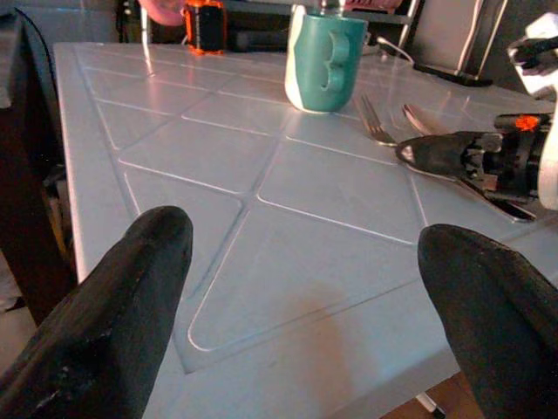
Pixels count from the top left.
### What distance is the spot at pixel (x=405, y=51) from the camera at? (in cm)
Estimated at 93.5 centimetres.

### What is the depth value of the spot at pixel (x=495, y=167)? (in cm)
It's about 23.6 centimetres away.

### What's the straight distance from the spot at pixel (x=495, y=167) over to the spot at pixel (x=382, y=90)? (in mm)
About 330 millimetres, straight-line.

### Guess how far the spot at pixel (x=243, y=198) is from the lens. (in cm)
Approximately 22.2 centimetres.

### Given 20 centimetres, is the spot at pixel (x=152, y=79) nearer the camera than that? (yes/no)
no

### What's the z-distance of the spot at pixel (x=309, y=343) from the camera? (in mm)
Roughly 136 millimetres from the viewpoint.

